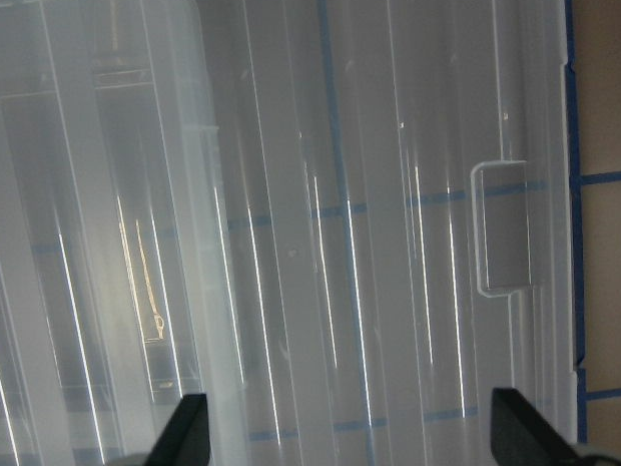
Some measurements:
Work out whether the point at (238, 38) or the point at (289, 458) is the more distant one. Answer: the point at (289, 458)
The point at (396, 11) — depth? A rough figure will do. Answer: 18 inches
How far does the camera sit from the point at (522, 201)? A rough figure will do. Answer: 19 inches
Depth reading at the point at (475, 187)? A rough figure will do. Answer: 19 inches
